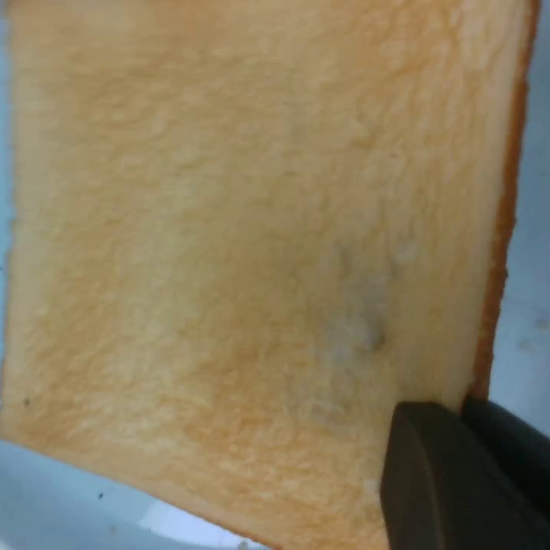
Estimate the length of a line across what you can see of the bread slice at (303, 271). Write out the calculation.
Real size ≈ 10.3 cm
Opposite edges: (9, 264), (503, 277)
Size in pixels = √((503 − 9)² + (277 − 264)²) = 494 px
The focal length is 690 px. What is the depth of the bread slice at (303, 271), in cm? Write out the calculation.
Depth = focal length × real size / size in pixels = 690 × 10.3 / 494 = 14.4 cm
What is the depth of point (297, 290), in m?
0.141
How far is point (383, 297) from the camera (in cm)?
13.3
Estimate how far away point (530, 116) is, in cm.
15.9
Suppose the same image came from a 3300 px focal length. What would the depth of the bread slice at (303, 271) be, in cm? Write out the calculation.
Depth = focal length × real size / size in pixels = 3300 × 10.3 / 494 = 68.8 cm
